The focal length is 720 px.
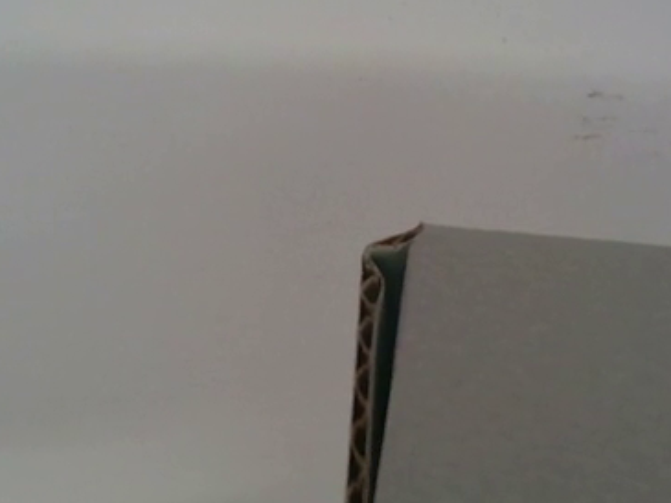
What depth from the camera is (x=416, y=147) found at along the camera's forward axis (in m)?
0.319

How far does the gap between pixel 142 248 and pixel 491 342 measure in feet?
0.713

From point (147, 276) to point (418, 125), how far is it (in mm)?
138

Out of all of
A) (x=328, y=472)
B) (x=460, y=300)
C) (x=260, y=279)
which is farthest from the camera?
(x=260, y=279)

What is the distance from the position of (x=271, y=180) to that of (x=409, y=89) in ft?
0.282

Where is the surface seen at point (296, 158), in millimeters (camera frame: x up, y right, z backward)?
(38, -16, -301)

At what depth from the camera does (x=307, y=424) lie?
0.817ft

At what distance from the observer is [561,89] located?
0.358 meters

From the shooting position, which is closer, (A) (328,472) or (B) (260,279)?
(A) (328,472)

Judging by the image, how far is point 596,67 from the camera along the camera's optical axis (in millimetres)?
373

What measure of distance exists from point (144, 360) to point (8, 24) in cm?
15.3

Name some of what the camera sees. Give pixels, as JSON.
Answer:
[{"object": "grey wall", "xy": [653, 481]}]

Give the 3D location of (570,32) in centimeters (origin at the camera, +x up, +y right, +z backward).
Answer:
(11.6, 12.5, -38.0)

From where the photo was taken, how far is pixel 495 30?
36.7cm

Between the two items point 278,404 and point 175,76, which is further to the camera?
point 175,76

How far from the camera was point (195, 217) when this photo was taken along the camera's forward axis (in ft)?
0.909

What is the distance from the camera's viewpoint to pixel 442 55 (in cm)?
34.9

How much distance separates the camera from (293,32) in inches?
13.10
